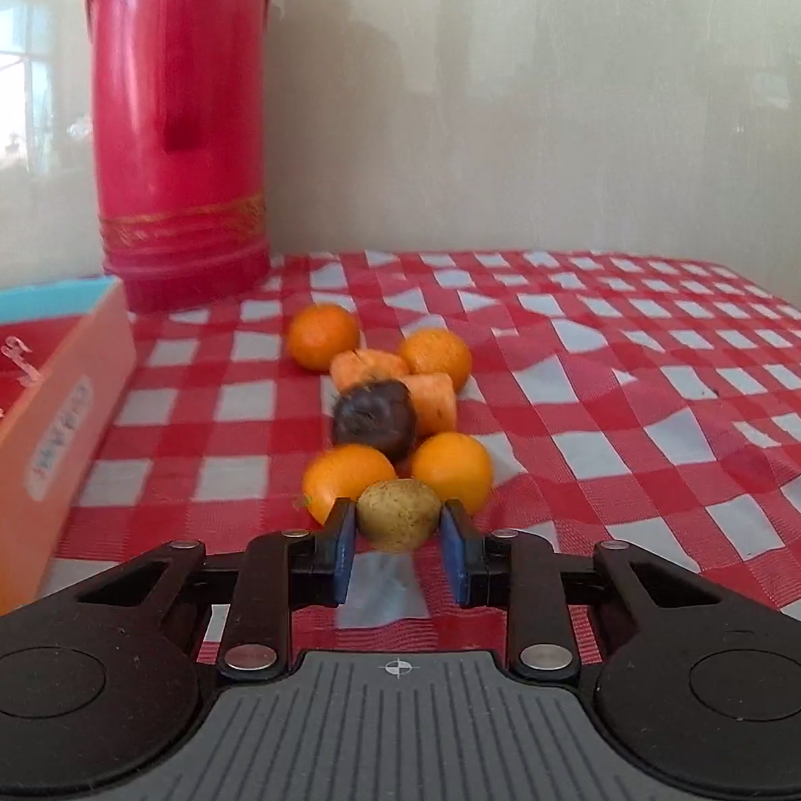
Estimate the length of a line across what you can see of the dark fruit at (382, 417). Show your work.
Physical size ≈ 3.6 cm
Endpoints: (335, 403), (416, 428)
Size in the image = √((416 - 335)² + (428 - 403)²) = 85 px
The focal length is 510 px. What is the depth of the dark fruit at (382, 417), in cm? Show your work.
Depth = focal length × physical size / size in the image = 510 × 3.6 / 85 = 21.6 cm
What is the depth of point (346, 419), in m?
0.21
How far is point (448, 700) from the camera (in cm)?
5.3
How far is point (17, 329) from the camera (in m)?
0.26
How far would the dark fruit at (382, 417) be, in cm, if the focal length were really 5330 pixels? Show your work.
Depth = focal length × physical size / size in the image = 5330 × 3.6 / 85 = 225.7 cm
